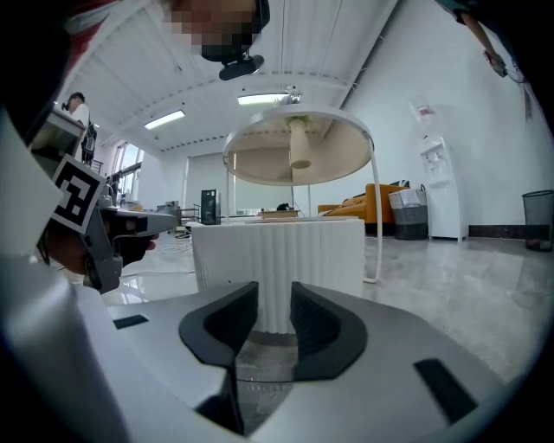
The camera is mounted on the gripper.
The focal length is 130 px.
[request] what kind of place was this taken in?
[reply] It's a large indoor room with white walls and a shiny grey floor.
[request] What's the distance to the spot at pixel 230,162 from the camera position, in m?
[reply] 0.47 m
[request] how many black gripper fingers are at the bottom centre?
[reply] There are two black gripper fingers.
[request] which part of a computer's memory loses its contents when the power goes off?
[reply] RAM
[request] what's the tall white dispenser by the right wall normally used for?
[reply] dispensing drinking water
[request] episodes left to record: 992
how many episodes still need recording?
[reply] There are 992 episodes left to record.
